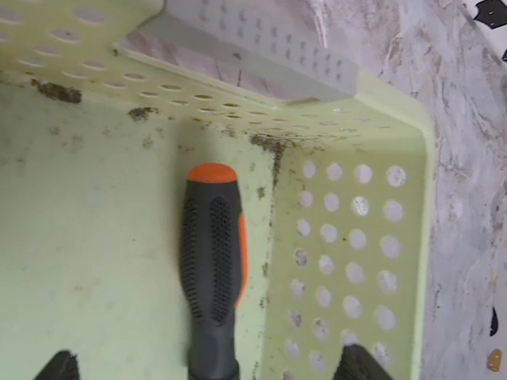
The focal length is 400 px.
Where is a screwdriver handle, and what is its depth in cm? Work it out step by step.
Position in the image: (213, 240)
Endpoints: (182, 281), (245, 281)
Span in the image = 245 - 182 = 63 px
Actual span ~ 2.8 cm
Depth = focal length * actual span / span in the image = 400 * 2.8 / 63 = 17.8 cm
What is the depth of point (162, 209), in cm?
18.5
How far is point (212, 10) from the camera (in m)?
0.10
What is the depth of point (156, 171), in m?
0.18
